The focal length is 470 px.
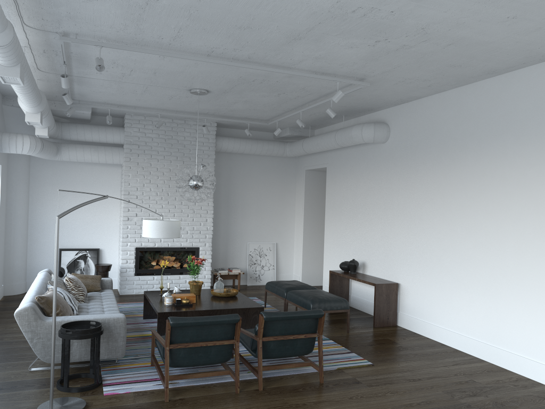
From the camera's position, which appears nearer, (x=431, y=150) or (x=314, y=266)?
(x=431, y=150)

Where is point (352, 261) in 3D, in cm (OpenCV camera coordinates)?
(128, 91, 759)

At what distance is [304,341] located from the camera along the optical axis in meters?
4.54

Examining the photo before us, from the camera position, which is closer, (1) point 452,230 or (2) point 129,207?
(1) point 452,230

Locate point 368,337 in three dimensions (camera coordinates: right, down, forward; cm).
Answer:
(125, 173, 613)

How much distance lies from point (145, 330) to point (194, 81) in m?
3.26

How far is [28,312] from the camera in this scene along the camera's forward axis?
430 centimetres

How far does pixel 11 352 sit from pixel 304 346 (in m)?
3.16

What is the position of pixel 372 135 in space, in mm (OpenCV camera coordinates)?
(1520, -1044, 7149)

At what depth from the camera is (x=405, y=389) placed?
14.5 feet

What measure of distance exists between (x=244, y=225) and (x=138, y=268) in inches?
93.2

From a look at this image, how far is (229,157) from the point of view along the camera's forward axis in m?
9.70

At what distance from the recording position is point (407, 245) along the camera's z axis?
671 centimetres

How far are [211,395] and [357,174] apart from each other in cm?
486

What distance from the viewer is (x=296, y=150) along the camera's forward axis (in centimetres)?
930

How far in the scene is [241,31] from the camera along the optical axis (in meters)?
4.22

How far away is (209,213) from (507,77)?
5.57 m

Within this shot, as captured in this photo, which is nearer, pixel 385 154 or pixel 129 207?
pixel 385 154

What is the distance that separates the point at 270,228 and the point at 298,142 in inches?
78.1

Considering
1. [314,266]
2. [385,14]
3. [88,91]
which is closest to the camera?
[385,14]

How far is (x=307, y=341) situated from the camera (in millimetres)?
4561

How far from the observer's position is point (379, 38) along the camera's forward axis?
14.0 ft

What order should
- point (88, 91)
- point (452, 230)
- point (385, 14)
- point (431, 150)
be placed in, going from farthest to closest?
point (88, 91)
point (431, 150)
point (452, 230)
point (385, 14)
